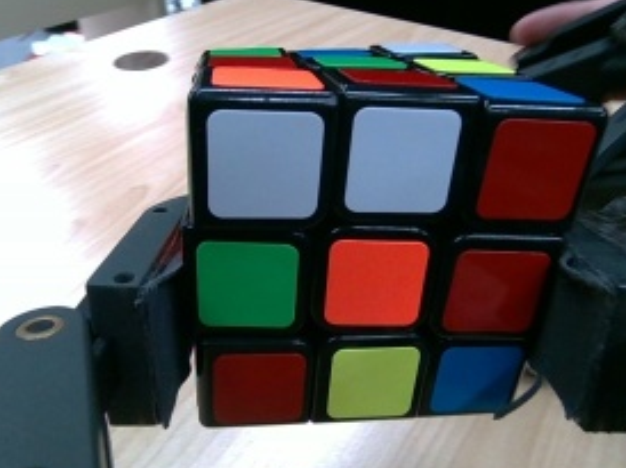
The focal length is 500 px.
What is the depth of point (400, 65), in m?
0.09
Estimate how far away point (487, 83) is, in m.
0.08
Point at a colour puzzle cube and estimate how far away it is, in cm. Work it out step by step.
Location: (389, 158)
Edge pixels: (183, 238), (567, 228)
Apparent size = sqrt((567 - 183)**2 + (238 - 228)**2) = 384 px
Physical size ~ 6.0 cm
Depth = focal length * physical size / apparent size = 500 * 6.0 / 384 = 7.8 cm
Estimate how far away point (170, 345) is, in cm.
7.8
